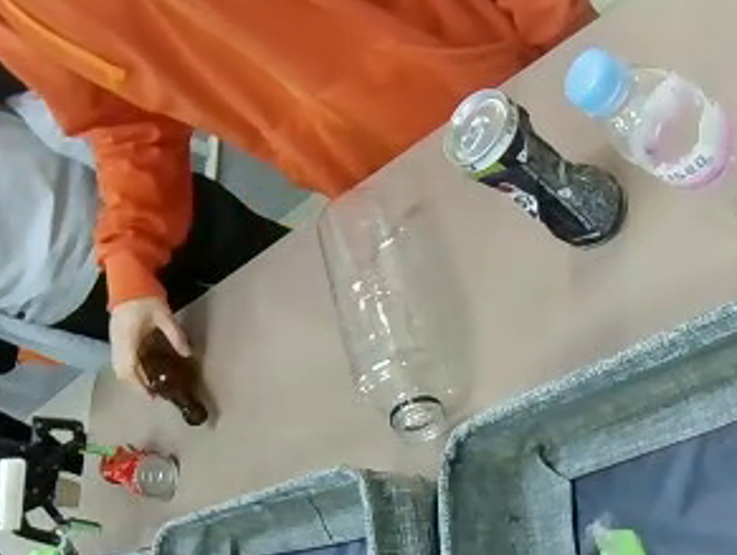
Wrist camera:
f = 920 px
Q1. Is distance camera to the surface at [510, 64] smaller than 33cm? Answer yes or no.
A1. no

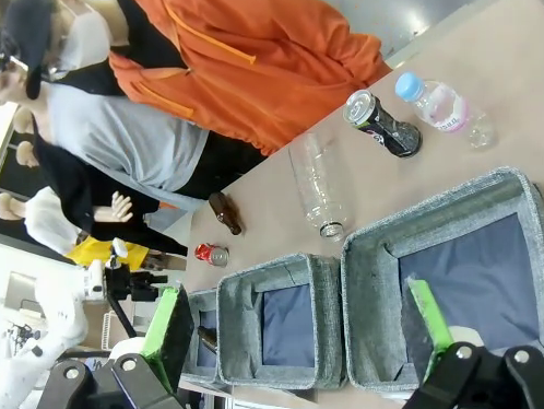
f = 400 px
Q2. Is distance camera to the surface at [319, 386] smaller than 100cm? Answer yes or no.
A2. yes

